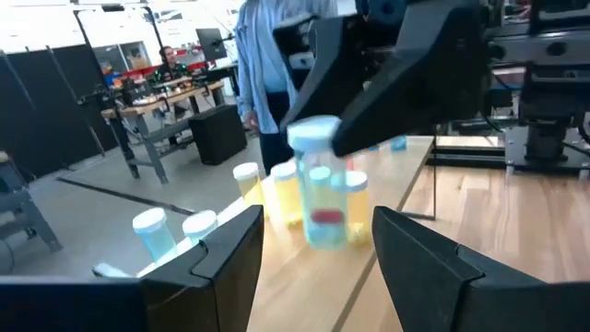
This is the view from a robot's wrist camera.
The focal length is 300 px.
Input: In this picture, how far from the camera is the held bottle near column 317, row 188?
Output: 139 millimetres
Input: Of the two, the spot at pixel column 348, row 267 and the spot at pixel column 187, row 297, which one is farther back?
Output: the spot at pixel column 348, row 267
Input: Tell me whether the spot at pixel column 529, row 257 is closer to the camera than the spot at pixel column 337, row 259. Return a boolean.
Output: false
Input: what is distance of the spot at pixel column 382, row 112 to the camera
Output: 128 millimetres
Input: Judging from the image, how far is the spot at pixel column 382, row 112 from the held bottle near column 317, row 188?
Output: 45 millimetres
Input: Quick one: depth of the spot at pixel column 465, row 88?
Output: 134 millimetres
